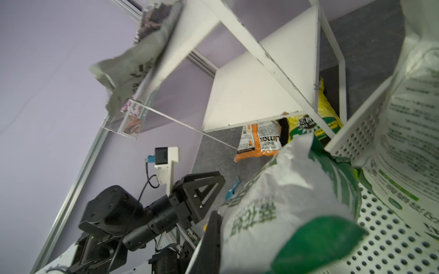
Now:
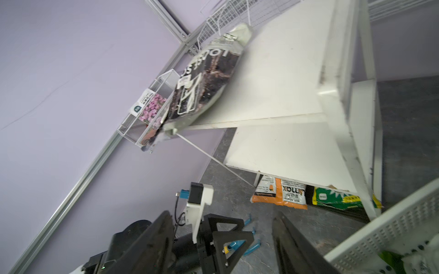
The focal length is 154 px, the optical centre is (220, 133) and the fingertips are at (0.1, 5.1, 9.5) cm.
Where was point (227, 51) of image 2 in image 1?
[160, 3]
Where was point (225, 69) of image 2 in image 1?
[158, 19]
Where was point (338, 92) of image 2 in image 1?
out of view
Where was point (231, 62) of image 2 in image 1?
[164, 12]
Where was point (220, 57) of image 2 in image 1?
[153, 10]
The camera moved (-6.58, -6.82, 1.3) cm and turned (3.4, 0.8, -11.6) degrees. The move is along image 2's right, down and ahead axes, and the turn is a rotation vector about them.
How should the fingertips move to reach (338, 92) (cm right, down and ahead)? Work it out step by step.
Match in image 1: out of view, so can't triangulate
Estimated depth ≈ 9.2 cm
Right of the camera ≈ 7.1 cm
Down from the camera ≈ -2.3 cm
Offset = (right, down, depth) − fingertips = (7.1, -2.3, 9.2) − (0.1, 5.1, 9.5) = (7.0, -7.4, -0.3) cm
Between the fingers? no
